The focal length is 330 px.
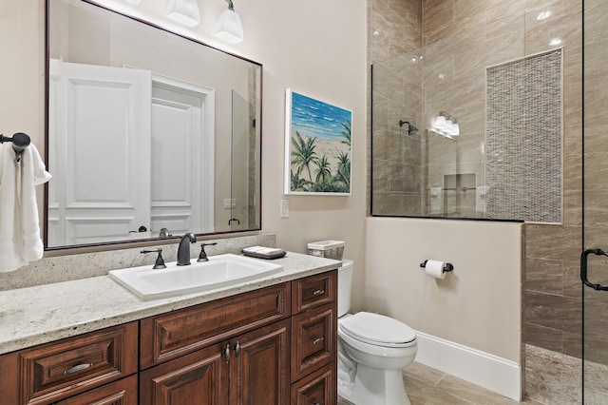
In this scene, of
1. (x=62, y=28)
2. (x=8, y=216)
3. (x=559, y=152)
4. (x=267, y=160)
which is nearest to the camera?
(x=8, y=216)

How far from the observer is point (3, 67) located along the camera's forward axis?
1.18m

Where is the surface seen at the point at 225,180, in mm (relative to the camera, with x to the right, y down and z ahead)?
(-436, -124, 1836)

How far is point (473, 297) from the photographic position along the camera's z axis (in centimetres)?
220

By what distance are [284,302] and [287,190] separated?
91 cm

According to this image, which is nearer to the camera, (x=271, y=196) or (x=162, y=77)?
(x=162, y=77)

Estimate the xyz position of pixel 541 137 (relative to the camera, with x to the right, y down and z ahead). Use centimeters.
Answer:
(166, -45, 231)

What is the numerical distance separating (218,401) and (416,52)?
2839 millimetres

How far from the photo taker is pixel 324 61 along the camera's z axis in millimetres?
2418

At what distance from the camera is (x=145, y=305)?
991 millimetres

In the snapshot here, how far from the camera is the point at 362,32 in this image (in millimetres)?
2771

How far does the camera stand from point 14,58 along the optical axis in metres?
1.20

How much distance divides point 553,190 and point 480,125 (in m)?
0.71

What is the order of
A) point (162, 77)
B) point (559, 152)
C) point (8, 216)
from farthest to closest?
point (559, 152), point (162, 77), point (8, 216)

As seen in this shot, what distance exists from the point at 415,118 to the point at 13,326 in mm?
2770

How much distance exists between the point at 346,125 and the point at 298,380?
5.96 feet

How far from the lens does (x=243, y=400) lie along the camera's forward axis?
1.21 m

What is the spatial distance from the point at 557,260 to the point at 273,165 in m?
2.25

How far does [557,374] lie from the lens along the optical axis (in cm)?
230

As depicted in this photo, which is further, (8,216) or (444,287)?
(444,287)

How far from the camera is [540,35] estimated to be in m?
2.58

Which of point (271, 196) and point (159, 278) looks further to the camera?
point (271, 196)

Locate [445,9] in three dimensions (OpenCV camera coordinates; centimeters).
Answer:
(140, -192, 328)
